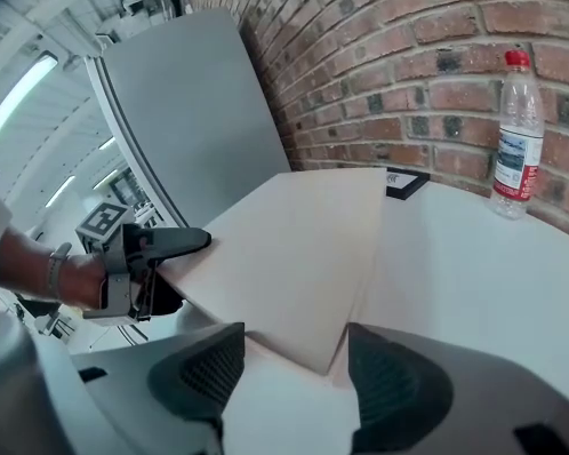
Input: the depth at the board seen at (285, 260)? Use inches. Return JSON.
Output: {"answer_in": 5.0}
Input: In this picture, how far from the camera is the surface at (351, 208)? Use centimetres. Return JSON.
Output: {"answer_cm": 15.2}
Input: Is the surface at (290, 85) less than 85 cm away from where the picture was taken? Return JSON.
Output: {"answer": true}
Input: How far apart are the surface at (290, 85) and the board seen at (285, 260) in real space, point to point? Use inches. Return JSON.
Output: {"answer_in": 26.5}
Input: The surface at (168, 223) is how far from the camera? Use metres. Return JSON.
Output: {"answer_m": 0.603}
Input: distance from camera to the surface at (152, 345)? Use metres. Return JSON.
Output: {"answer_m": 0.053}
